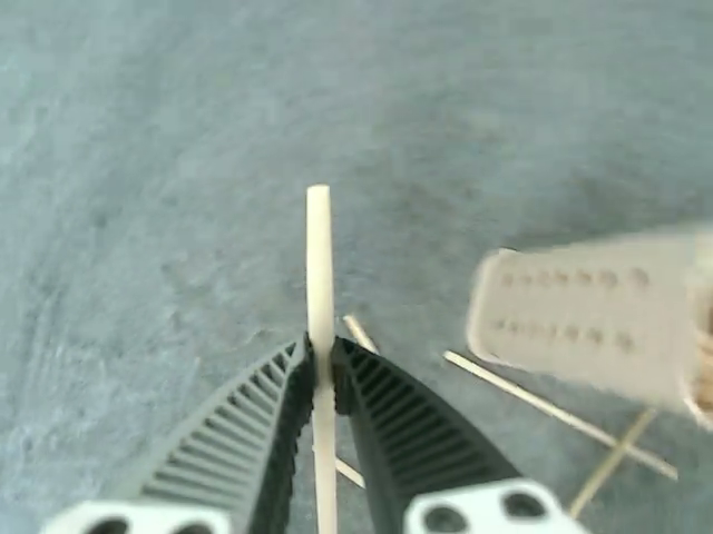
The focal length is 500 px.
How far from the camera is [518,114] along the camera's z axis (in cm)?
33.1

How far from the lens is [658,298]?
185 millimetres

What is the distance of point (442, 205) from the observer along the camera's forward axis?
1.038 ft

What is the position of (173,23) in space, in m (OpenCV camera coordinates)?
(-0.101, -0.135, 0.281)

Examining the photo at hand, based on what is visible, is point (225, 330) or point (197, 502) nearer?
point (197, 502)

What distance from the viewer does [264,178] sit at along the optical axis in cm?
29.1

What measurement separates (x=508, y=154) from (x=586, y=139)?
0.198 ft

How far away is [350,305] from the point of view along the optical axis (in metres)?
0.300

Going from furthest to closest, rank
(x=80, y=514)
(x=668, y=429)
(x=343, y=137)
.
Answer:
1. (x=668, y=429)
2. (x=343, y=137)
3. (x=80, y=514)

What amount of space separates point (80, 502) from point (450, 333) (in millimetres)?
224

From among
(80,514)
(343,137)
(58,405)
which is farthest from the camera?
(343,137)

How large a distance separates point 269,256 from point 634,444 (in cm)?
27.4

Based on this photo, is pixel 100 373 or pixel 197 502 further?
pixel 100 373

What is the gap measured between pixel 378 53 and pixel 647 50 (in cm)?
20.0

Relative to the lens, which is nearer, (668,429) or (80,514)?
(80,514)

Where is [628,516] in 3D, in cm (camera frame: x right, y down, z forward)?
(18.4, 16.7, 33.7)

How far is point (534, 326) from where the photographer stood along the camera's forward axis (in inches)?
10.12

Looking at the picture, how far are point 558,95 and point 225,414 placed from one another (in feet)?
1.062

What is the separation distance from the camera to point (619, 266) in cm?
21.0

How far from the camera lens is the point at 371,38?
1.010 ft

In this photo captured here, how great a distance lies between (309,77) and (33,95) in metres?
0.147

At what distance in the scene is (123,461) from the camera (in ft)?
0.879

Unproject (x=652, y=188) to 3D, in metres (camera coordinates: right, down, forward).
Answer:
(0.209, -0.055, 0.355)
